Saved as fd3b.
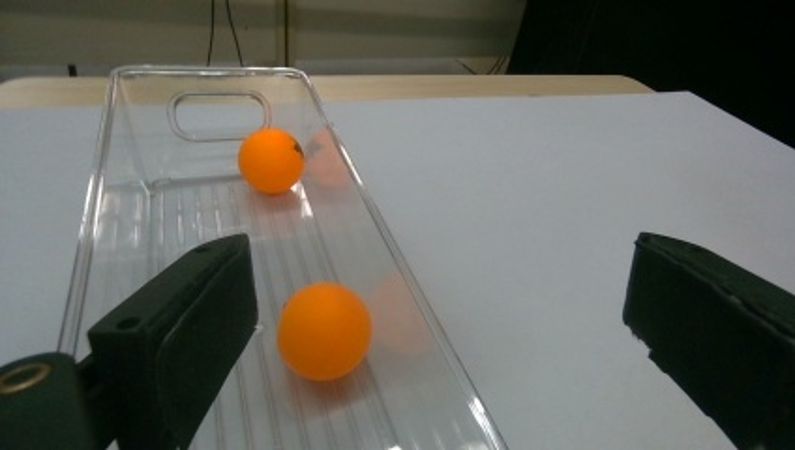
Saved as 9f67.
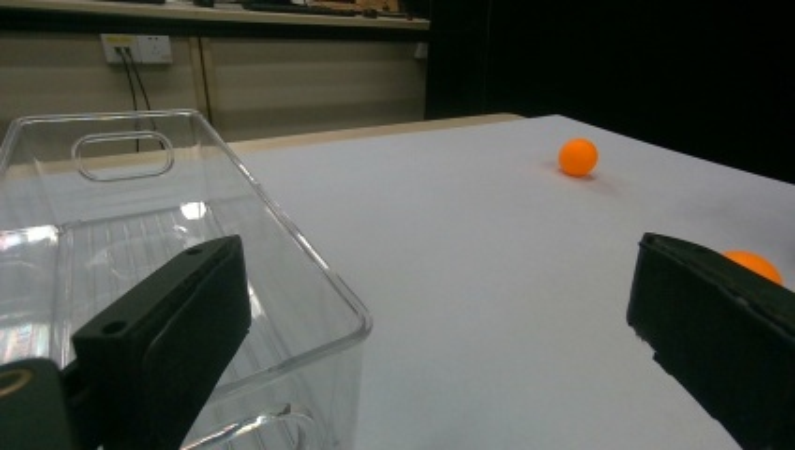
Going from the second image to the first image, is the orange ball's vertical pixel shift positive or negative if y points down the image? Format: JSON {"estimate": "positive"}
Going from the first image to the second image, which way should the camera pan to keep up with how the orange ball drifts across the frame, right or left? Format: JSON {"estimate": "right"}
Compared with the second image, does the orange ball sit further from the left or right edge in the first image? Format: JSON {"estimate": "right"}
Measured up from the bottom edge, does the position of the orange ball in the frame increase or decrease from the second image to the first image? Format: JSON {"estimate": "decrease"}
